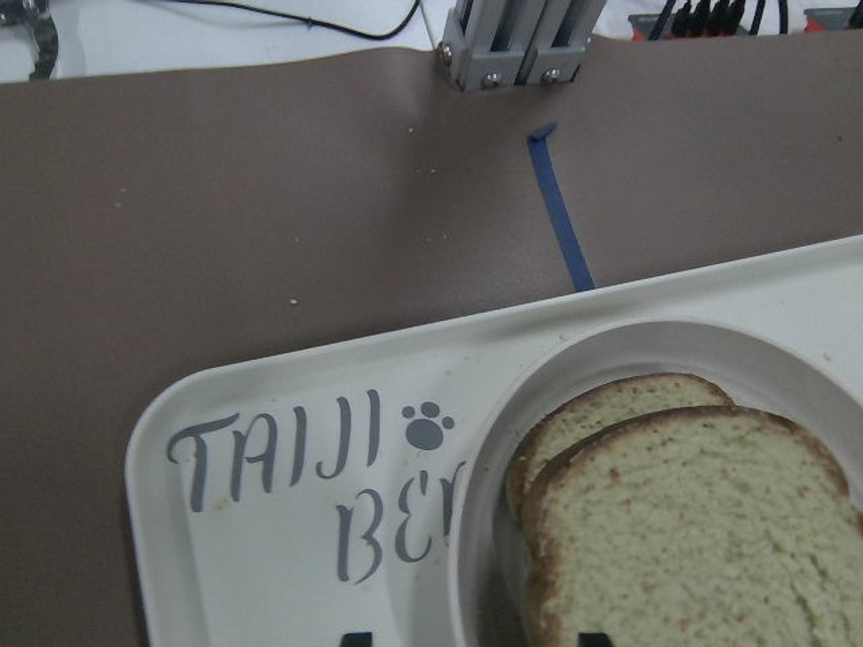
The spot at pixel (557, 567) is 54 mm above the work surface.
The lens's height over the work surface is 247 mm.
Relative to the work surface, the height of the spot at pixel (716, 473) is 61 mm.
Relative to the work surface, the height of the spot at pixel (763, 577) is 63 mm.
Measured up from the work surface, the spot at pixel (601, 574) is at 56 mm.
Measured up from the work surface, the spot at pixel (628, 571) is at 58 mm.
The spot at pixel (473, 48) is 27 mm above the work surface.
